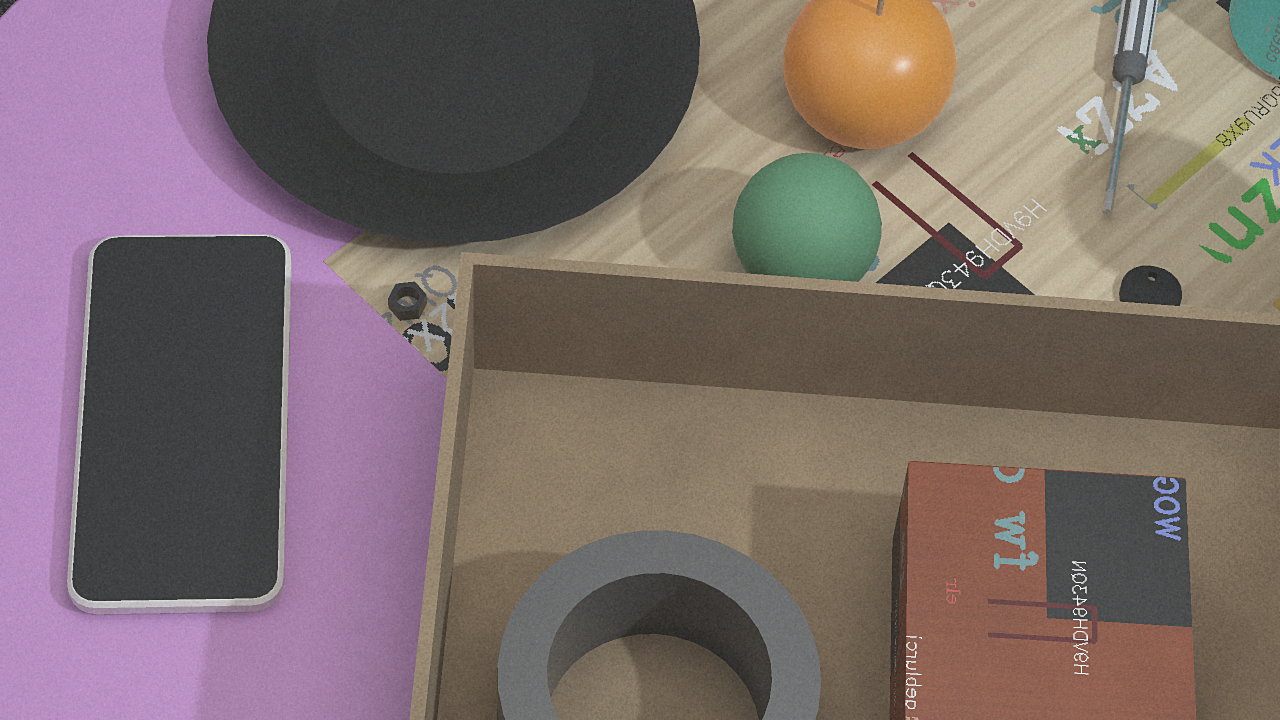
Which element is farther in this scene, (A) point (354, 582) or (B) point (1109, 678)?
(A) point (354, 582)

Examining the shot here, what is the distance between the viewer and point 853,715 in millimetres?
1020

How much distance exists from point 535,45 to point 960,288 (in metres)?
0.199

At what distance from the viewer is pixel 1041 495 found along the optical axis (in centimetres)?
100.1

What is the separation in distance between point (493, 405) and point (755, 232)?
11.7 cm

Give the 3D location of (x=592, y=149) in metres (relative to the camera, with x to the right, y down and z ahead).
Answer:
(-0.019, -0.083, 1.132)

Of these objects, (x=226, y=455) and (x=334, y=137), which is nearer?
(x=226, y=455)

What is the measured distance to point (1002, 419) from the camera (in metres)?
1.086

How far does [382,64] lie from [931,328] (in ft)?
0.856

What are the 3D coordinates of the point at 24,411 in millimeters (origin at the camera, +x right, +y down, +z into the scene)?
(-229, 19, 1072)

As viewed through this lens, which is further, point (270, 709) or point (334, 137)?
point (334, 137)

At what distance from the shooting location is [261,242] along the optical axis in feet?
3.628

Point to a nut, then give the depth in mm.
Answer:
(404, 292), 1103 mm

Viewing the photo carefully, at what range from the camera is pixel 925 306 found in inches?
40.60

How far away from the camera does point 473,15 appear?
1172mm

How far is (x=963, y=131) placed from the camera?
3.801 feet

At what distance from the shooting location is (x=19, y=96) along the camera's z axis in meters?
1.146

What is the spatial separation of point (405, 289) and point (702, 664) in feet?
0.625
